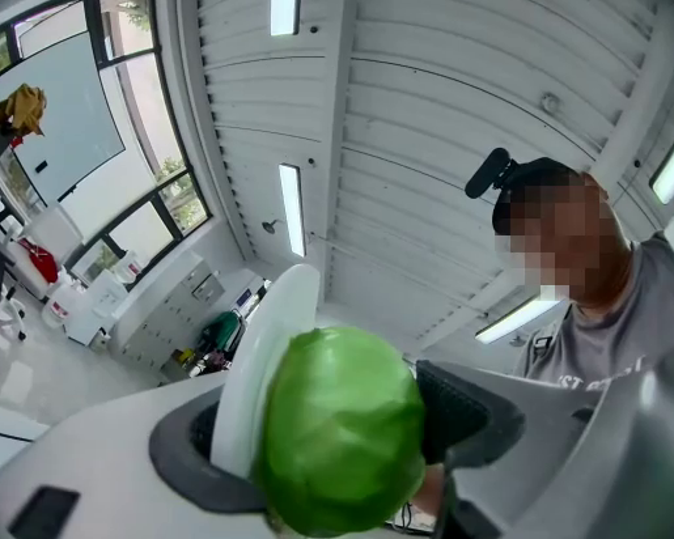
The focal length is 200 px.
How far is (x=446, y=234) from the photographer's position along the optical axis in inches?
68.62

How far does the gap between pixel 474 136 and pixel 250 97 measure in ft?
6.882

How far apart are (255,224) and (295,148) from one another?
1792mm

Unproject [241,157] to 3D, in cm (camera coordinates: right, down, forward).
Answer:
(-125.8, -147.8, 226.3)

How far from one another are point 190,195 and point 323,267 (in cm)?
245.6

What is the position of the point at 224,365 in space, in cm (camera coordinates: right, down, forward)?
(-234.2, 199.9, 355.3)

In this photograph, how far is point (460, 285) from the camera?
209.0 centimetres

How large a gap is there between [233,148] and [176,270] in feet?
6.240

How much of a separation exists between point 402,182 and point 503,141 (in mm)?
855

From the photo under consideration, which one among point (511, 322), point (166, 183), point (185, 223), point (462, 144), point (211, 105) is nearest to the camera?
point (462, 144)

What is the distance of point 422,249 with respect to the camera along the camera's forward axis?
201.7 centimetres

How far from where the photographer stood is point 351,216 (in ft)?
7.127

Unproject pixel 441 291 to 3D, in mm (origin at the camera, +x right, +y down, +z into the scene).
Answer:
(1296, 267, 2274)

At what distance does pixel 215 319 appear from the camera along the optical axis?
385.3 cm

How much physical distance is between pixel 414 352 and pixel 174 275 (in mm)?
4068

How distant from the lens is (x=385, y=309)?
126.77 inches

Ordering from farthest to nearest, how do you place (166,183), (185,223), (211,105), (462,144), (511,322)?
(185,223)
(166,183)
(211,105)
(511,322)
(462,144)

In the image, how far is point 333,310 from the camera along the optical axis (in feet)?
11.934

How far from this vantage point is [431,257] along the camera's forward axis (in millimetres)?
2023

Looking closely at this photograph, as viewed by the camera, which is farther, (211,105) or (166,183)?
(166,183)

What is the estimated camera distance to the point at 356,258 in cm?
264.7

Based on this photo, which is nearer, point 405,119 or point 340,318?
point 405,119
